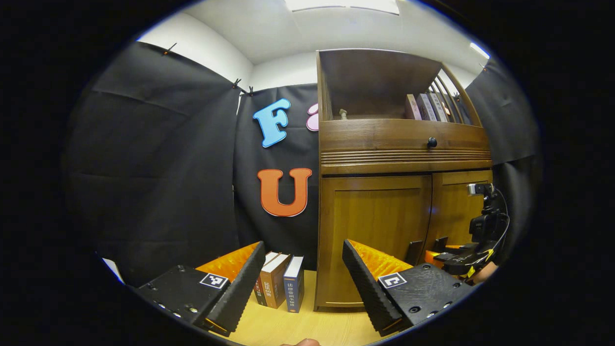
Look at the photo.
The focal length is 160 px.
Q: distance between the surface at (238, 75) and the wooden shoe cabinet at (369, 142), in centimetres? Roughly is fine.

167

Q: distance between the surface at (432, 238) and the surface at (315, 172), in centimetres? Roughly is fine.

66

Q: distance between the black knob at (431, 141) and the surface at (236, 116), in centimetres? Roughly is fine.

103

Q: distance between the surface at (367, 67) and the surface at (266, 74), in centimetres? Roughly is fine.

133

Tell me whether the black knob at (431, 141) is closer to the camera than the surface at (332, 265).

Yes

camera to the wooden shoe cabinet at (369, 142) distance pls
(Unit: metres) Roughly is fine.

0.33

